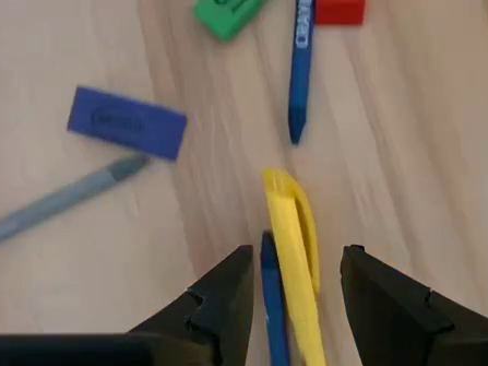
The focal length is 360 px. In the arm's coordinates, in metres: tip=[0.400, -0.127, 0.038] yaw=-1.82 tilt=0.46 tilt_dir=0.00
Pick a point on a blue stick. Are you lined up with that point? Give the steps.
Blue stick: pixel (273, 311)
Spot straight below the gripper: (304, 253)
Error right in the picture ≈ -0.012 m
Error up in the picture ≈ -0.023 m
Picture right, in the arm's axes = (cos(yaw), sin(yaw)) = (cos(-1.82), sin(-1.82)) = (-0.247, -0.969)
Picture up, in the arm's axes = (-sin(yaw), cos(yaw)) = (0.969, -0.247)
Move = error right × picture right + error up × picture up = -0.012 × (-0.247, -0.969) + (-0.023) × (0.969, -0.247) = (-0.019, 0.017) m
New position = tip + move = (0.400, -0.127) + (-0.019, 0.017) = (0.381, -0.110) m
Distance to move = √((-0.019)² + 0.017²) = 0.025 m
Lined up (within 0.02 m)? 0.025 ≥ 0.02, so no
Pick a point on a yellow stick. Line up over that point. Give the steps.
Yellow stick: pixel (293, 251)
Spot straight below the gripper: (304, 253)
Error right in the picture ≈ -0.004 m
Error up in the picture ≈ 0.001 m
Picture right, in the arm's axes = (cos(yaw), sin(yaw)) = (cos(-1.82), sin(-1.82)) = (-0.247, -0.969)
Picture up, in the arm's axes = (-sin(yaw), cos(yaw)) = (0.969, -0.247)
Move = error right × picture right + error up × picture up = -0.004 × (-0.247, -0.969) + 0.001 × (0.969, -0.247) = (0.002, 0.004) m
New position = tip + move = (0.400, -0.127) + (0.002, 0.004) = (0.402, -0.123) m
Distance to move = √(0.002² + 0.004²) = 0.004 m
Lined up before moving (within 0.02 m)? 0.004 < 0.02, so yes
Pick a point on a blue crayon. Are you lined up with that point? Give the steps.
Blue crayon: pixel (299, 71)
Spot straight below the gripper: (304, 253)
Error right in the picture ≈ -0.001 m
Error up in the picture ≈ 0.073 m
Picture right, in the arm's axes = (cos(yaw), sin(yaw)) = (cos(-1.82), sin(-1.82)) = (-0.247, -0.969)
Picture up, in the arm's axes = (-sin(yaw), cos(yaw)) = (0.969, -0.247)
Move = error right × picture right + error up × picture up = -0.001 × (-0.247, -0.969) + 0.073 × (0.969, -0.247) = (0.071, -0.017) m
New position = tip + move = (0.400, -0.127) + (0.071, -0.017) = (0.471, -0.144) m
Distance to move = √(0.071² + (-0.017)²) = 0.073 m
Lined up (within 0.02 m)? 0.073 ≥ 0.02, so no
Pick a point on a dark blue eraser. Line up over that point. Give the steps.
Dark blue eraser: pixel (127, 121)
Spot straight below the gripper: (304, 253)
Error right in the picture ≈ -0.076 m
Error up in the picture ≈ 0.057 m
Picture right, in the arm's axes = (cos(yaw), sin(yaw)) = (cos(-1.82), sin(-1.82)) = (-0.247, -0.969)
Picture up, in the arm's axes = (-sin(yaw), cos(yaw)) = (0.969, -0.247)
Move = error right × picture right + error up × picture up = -0.076 × (-0.247, -0.969) + 0.057 × (0.969, -0.247) = (0.074, 0.060) m
New position = tip + move = (0.400, -0.127) + (0.074, 0.060) = (0.474, -0.067) m
Distance to move = √(0.074² + 0.060²) = 0.095 m
Lined up before moving (within 0.02 m)? 0.095 ≥ 0.02, so no
